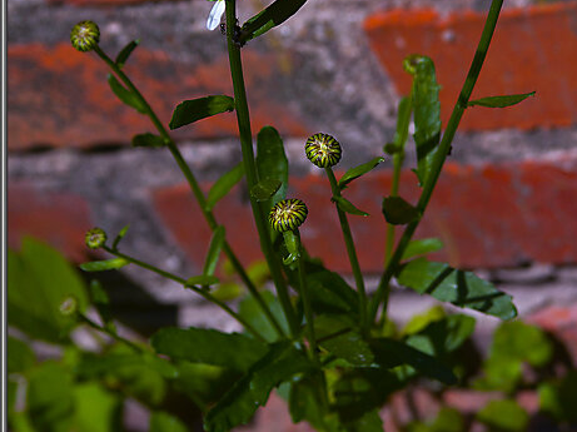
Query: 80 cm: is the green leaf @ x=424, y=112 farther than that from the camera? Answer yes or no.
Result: no
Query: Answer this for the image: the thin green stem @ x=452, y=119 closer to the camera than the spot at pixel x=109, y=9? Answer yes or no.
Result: yes
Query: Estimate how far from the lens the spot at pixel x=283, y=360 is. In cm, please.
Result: approximately 45.3 cm
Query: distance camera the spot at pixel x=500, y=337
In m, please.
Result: approximately 0.689 m
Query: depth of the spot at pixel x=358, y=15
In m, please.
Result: approximately 0.606 m
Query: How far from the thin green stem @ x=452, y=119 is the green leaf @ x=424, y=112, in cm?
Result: approximately 5.4 cm
